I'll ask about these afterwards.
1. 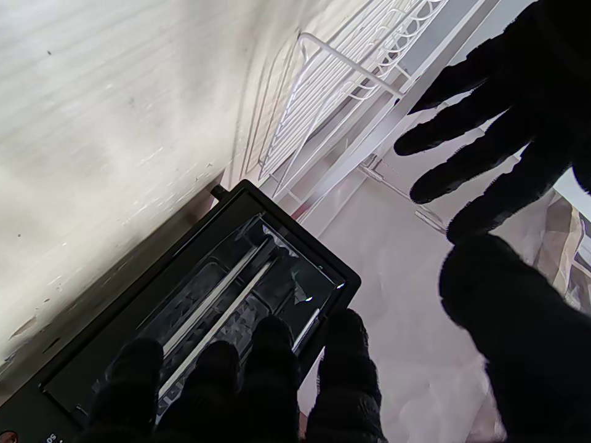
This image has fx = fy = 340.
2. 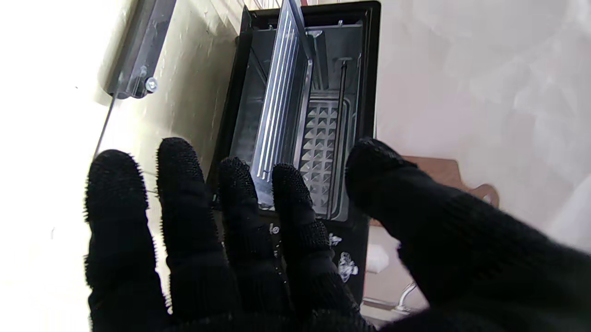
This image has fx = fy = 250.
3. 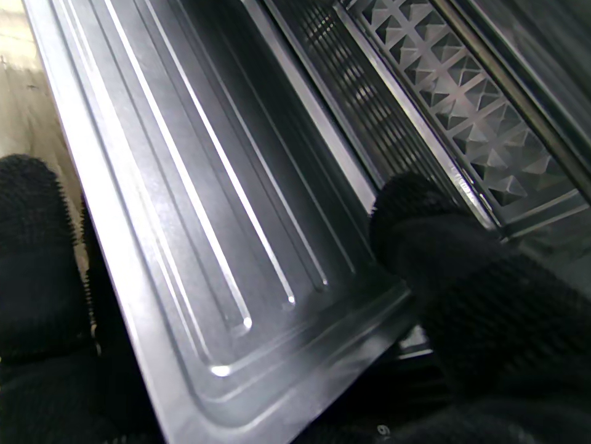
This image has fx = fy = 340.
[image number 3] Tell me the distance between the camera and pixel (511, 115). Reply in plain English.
Relative to the camera, pixel (511, 115) sits at a depth of 8.7 inches.
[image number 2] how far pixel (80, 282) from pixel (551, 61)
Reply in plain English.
From pixel (80, 282) to pixel (551, 61) it is 30.0 inches.
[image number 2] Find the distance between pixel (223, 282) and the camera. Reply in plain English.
The camera sees pixel (223, 282) at a depth of 2.9 inches.
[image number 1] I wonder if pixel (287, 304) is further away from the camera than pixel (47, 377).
yes
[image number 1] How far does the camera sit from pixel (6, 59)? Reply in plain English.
Pixel (6, 59) is at a depth of 3.4 inches.
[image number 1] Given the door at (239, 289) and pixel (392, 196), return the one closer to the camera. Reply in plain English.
The door at (239, 289) and pixel (392, 196) differ in depth, and the closer of them is the door at (239, 289).
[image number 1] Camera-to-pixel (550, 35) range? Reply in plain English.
The distance between the camera and pixel (550, 35) comes out to 7.6 inches.
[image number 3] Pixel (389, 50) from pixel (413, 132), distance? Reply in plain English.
The straight-line distance between pixel (389, 50) and pixel (413, 132) is 2.7 inches.
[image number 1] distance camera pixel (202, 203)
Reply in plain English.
From the lens, pixel (202, 203) is about 14.3 inches away.
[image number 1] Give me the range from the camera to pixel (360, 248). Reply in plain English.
From the lens, pixel (360, 248) is about 29.4 inches away.
